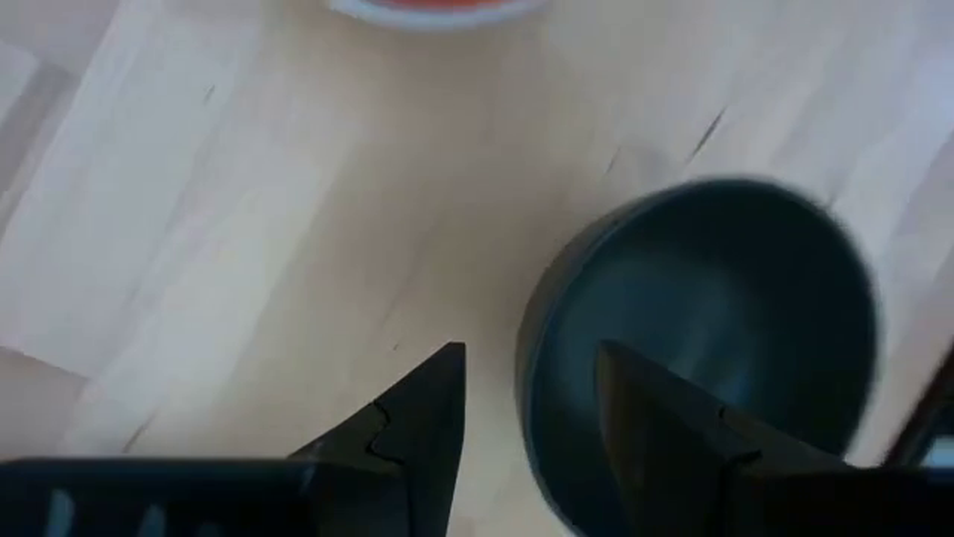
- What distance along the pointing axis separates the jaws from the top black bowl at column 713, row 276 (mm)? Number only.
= 120
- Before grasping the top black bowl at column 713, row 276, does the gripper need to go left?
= no
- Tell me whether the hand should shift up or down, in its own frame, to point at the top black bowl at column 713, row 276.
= down
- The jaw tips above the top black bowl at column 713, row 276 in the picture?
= no
